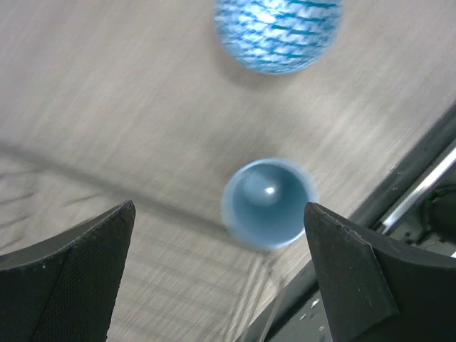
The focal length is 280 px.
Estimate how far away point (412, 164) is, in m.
0.330
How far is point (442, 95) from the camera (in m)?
0.314
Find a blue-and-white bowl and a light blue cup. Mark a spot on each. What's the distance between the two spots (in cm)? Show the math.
Blue-and-white bowl: at (273, 35), depth ≈ 26.1 cm
Light blue cup: at (266, 195), depth ≈ 33.1 cm
Gap in the image plane ≈ 15.5 cm
Depth gap = 33.1 − 26.1 = 7.0 cm
Total distance = √(gap in the image plane² + depth gap²) = √(15.5² + 7.0²) = 17.0 cm
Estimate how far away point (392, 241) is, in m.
0.091
